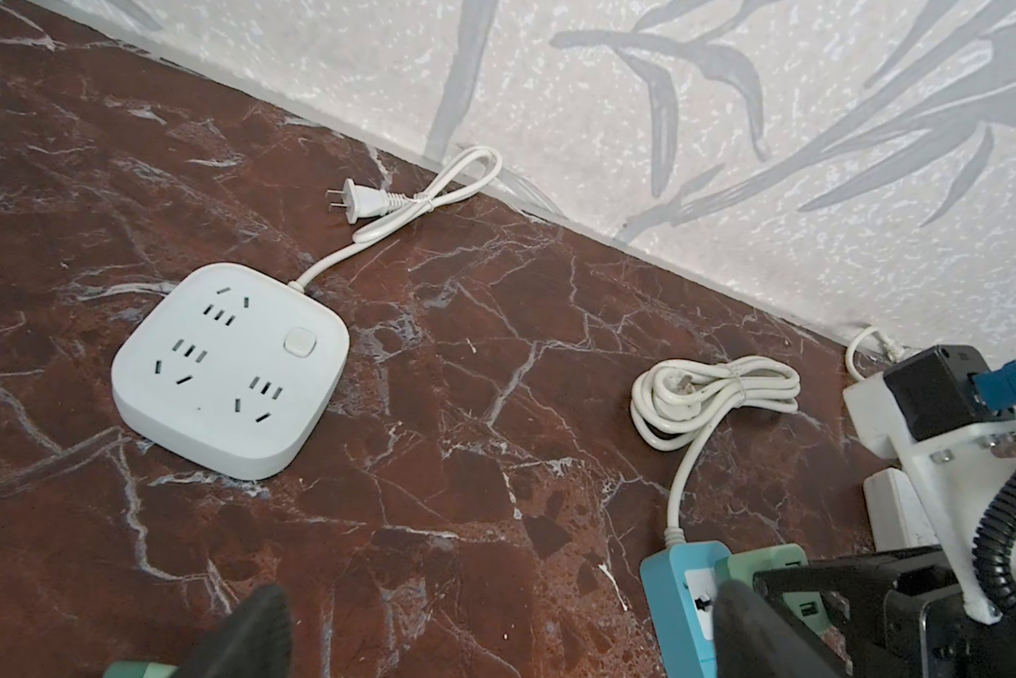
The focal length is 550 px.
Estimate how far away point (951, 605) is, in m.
0.200
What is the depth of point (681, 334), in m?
0.492
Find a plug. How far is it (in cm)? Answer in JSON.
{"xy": [365, 201], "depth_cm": 41.5}
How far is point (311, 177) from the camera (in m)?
0.429
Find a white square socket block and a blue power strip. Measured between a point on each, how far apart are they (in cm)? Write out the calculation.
White square socket block: pixel (228, 366), depth ≈ 29.0 cm
Blue power strip: pixel (678, 574), depth ≈ 32.1 cm
Gap in the image plane ≈ 27.2 cm
Depth gap = 32.1 - 29.0 = 3.1 cm
Straight-line distance = sqrt(gap in the image plane^2 + depth gap^2) = sqrt(27.2^2 + 3.1^2) = 27.4 cm
